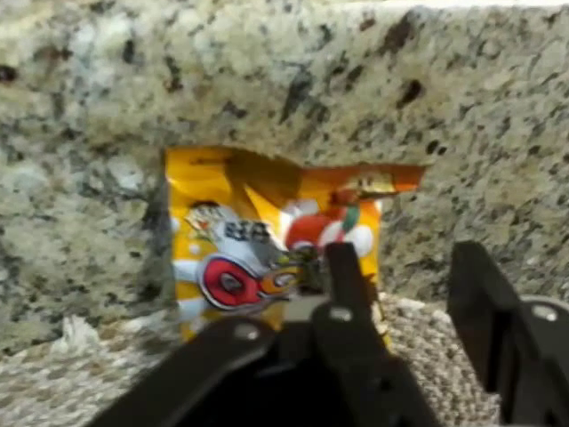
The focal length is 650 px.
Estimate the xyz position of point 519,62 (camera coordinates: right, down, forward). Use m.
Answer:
(0.088, -0.056, 0.243)

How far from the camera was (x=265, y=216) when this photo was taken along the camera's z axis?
0.230 meters

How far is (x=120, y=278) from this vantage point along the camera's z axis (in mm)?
244

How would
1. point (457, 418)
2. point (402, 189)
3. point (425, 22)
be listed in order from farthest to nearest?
point (457, 418), point (402, 189), point (425, 22)

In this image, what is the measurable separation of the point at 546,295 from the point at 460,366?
6.6cm

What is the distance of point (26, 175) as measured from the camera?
20.6 centimetres

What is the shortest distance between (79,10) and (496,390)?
14.8cm

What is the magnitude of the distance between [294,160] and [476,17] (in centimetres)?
8.0

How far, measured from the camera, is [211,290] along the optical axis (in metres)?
0.242

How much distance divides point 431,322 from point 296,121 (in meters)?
0.131

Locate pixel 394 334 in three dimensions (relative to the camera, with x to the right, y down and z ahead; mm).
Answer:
(51, 56, 300)

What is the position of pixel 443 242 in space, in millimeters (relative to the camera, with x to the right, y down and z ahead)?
(72, 13, 293)

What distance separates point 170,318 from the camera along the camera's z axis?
0.857 feet

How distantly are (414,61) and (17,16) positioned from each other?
12.7 cm

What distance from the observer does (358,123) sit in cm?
23.5

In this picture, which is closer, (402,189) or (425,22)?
(425,22)

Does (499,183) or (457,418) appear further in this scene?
(457,418)

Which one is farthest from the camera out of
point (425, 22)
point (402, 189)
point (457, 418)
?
point (457, 418)

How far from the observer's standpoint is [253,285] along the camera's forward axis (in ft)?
0.795

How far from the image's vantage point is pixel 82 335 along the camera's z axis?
25.1cm

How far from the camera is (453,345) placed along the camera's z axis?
1.044ft

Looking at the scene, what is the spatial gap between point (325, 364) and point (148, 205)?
13.4 cm
